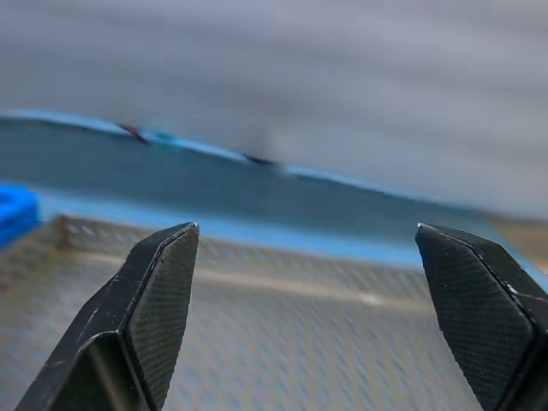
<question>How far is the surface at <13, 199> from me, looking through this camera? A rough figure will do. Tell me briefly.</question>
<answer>Depth: 30 cm.</answer>
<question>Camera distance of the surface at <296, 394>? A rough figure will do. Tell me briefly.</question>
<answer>Close to 21 cm.</answer>
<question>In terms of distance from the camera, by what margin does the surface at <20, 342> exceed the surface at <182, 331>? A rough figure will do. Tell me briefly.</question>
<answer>Roughly 13 cm.</answer>
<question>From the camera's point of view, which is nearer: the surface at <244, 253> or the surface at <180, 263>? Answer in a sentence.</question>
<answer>The nearer one is the surface at <180, 263>.</answer>
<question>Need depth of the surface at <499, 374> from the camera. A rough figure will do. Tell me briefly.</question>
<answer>Roughly 6 cm from the viewpoint.</answer>
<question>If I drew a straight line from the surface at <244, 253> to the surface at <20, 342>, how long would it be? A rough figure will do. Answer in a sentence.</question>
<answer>That's roughly 17 cm.</answer>
